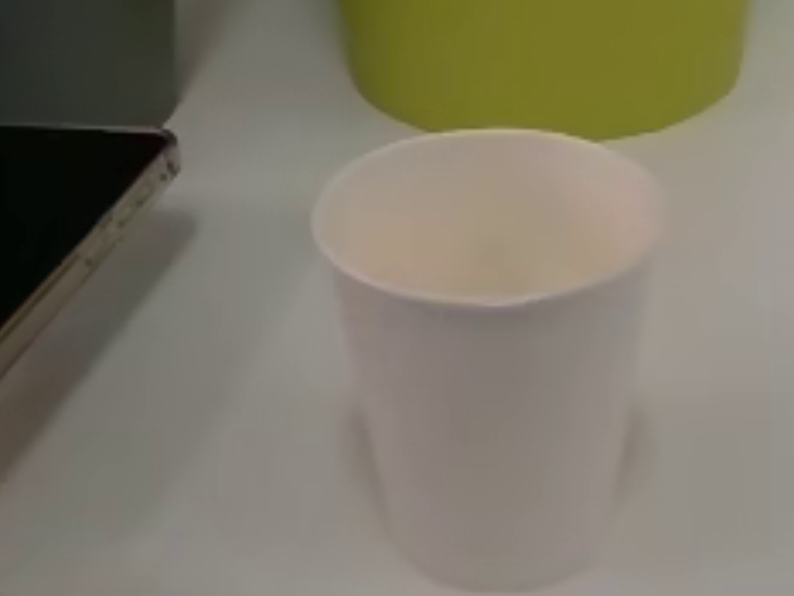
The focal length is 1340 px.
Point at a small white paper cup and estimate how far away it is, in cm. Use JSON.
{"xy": [489, 321], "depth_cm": 24.1}
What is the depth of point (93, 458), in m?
0.333
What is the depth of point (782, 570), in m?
0.293
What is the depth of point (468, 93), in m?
0.473
